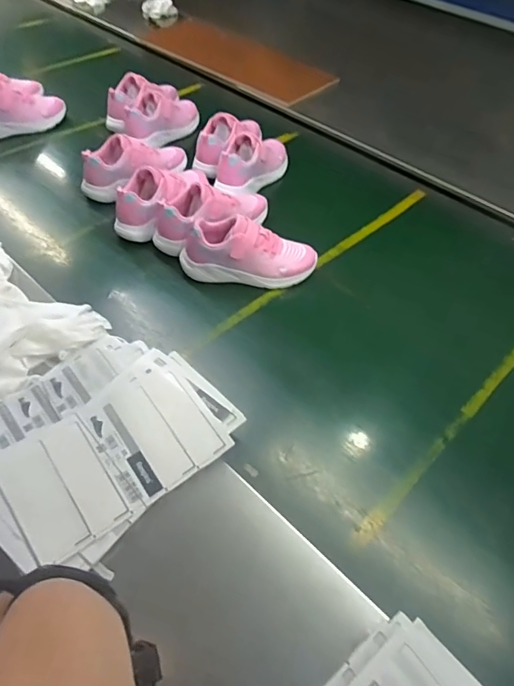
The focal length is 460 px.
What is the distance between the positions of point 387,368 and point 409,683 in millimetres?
399

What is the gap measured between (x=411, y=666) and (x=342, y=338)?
43.5 cm

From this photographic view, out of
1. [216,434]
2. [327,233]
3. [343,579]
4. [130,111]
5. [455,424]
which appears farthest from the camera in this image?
[130,111]

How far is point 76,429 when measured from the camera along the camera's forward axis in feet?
1.789

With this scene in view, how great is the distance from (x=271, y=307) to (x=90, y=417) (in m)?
0.336

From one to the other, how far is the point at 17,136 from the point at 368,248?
0.831m

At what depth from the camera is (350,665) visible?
417mm

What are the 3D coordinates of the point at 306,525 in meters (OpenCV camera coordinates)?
(0.059, 0.218, 0.548)

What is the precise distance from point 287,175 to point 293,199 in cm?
9.1

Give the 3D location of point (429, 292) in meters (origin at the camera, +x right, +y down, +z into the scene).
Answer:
(0.303, -0.088, 0.809)

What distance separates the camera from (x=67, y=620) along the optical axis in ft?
0.594

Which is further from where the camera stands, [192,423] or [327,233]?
[327,233]

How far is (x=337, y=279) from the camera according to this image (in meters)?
0.808

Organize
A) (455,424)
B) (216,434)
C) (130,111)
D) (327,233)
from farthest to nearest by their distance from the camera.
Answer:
(130,111) → (327,233) → (455,424) → (216,434)

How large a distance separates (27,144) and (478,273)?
1016mm

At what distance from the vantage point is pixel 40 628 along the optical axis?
0.566 feet

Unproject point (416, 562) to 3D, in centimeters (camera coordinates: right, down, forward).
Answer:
(18.2, 24.9, 52.2)

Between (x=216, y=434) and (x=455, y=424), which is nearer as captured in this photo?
(x=216, y=434)

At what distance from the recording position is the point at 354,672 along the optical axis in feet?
1.346

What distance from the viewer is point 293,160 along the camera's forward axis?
41.13 inches

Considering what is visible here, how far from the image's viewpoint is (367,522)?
550 mm

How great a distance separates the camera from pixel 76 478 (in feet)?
1.680

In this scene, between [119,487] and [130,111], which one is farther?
[130,111]
